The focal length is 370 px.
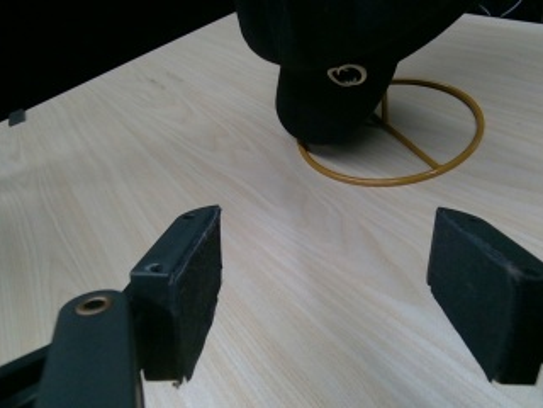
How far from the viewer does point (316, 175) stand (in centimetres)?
30.3

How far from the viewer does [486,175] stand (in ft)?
0.850

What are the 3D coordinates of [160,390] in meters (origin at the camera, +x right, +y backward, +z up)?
(-0.062, -0.207, -0.103)

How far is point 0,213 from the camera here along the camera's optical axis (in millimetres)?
375

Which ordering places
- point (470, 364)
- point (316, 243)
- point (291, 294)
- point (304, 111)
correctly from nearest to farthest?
point (470, 364) → point (291, 294) → point (316, 243) → point (304, 111)

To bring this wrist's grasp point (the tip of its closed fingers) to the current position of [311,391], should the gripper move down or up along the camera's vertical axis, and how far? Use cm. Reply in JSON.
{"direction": "down", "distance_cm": 8.9}

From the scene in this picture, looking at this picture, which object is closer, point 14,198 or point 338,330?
point 338,330

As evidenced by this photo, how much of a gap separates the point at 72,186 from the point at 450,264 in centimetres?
38.3

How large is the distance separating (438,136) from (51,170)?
0.396 metres

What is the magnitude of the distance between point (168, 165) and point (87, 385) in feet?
1.087

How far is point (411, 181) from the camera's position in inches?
10.65

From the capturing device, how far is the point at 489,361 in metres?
0.073

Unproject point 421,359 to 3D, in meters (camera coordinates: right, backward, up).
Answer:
(0.077, -0.184, -0.079)

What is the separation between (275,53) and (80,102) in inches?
16.18

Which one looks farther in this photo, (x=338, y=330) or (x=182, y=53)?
(x=182, y=53)

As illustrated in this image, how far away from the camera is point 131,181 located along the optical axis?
36.3 cm

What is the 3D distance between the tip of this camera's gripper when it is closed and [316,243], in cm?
14.4

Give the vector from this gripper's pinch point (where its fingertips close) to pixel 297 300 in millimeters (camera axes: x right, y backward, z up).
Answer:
(2, -114, -52)

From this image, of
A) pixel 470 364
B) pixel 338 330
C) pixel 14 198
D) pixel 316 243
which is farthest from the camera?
pixel 14 198

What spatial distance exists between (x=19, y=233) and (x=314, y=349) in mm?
294

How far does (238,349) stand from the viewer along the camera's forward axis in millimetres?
213

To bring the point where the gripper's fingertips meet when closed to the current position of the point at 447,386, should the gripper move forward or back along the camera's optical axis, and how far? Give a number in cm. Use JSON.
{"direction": "forward", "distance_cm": 6.0}

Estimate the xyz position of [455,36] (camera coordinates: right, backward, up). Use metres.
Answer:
(0.214, -0.416, 0.195)

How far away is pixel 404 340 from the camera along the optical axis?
0.192 m

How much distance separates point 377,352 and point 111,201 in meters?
0.268

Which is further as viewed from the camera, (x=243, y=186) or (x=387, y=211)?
(x=243, y=186)

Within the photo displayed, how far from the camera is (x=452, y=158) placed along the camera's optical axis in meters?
0.279
